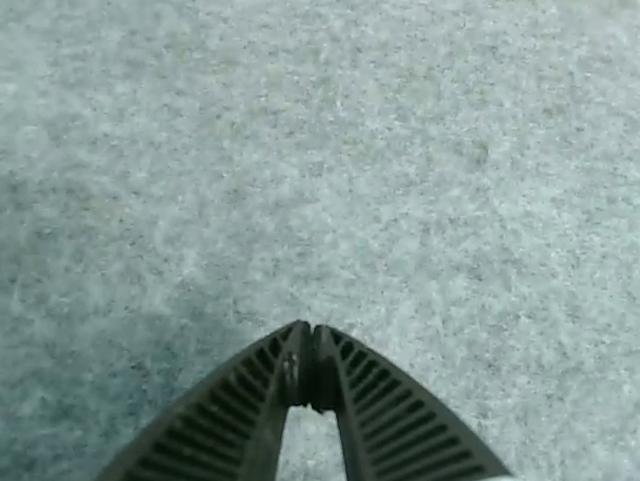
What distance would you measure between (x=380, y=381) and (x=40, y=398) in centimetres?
10.8

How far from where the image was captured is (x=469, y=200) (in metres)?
0.219

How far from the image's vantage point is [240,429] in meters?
0.094

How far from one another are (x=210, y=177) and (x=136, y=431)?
0.097 m

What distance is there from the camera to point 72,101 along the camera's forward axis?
0.225m

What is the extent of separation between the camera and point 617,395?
7.05 inches

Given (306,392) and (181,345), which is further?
(181,345)

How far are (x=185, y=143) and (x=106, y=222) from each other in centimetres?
4.6

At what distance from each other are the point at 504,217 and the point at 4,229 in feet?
0.615

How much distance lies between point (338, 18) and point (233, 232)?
14.2cm

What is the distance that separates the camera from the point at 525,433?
0.170 metres

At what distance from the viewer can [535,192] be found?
225mm

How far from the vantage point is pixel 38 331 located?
17.2 cm

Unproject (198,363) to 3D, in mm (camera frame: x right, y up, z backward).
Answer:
(-38, -38, -169)

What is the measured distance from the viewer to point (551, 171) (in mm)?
232

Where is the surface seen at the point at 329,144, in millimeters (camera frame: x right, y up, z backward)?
(4, 41, -227)

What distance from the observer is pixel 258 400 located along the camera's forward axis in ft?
0.336

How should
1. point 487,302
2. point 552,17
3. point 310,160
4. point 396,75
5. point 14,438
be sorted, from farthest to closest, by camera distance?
point 552,17 → point 396,75 → point 310,160 → point 487,302 → point 14,438

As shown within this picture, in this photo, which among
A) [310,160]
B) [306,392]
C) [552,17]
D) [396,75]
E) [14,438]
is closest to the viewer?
[306,392]

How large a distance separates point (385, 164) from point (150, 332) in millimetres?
114

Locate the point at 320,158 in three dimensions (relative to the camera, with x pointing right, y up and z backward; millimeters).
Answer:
(0, 34, -222)

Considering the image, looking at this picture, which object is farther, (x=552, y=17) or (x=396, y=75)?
(x=552, y=17)

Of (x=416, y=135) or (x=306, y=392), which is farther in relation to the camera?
(x=416, y=135)
